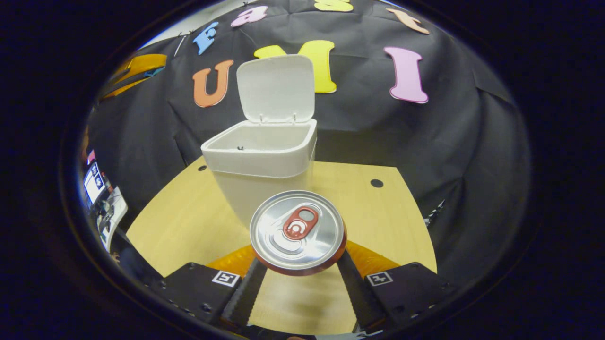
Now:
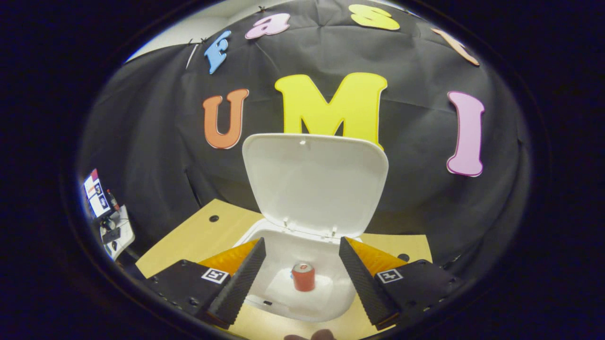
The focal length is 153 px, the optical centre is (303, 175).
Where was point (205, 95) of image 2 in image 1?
[194, 70]
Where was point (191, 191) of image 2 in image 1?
[179, 155]
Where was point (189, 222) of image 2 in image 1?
[179, 176]
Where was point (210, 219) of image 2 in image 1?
[198, 169]
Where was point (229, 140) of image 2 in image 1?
[216, 97]
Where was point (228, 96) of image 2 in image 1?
[216, 66]
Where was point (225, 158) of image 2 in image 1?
[212, 113]
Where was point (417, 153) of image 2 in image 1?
[363, 86]
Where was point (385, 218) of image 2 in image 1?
[349, 143]
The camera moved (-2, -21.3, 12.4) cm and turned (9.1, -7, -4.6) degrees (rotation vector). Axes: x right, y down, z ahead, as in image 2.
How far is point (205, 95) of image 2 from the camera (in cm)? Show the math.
Same point in image 1: (194, 70)
Lens distortion: too large to triangulate
Estimated depth ≈ 55.0 cm
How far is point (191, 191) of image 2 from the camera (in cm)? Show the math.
Same point in image 1: (179, 155)
Lens distortion: too large to triangulate
Estimated depth ≈ 84.6 cm
